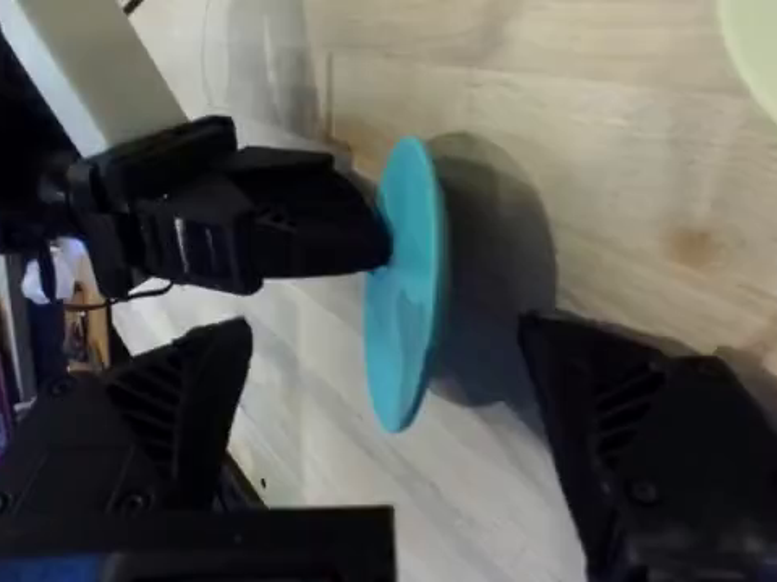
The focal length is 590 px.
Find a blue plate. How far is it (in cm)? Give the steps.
Location: (403, 301)
Edge pixels: (394, 431), (417, 139)
Size in pixels = sqrt((417 - 394)**2 + (431 - 139)**2) = 293 px
Actual size ~ 10.6 cm
Depth = focal length * actual size / size in pixels = 590 * 10.6 / 293 = 21.3 cm
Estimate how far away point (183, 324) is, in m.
0.582
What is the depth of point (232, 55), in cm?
40.0
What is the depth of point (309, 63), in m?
0.317
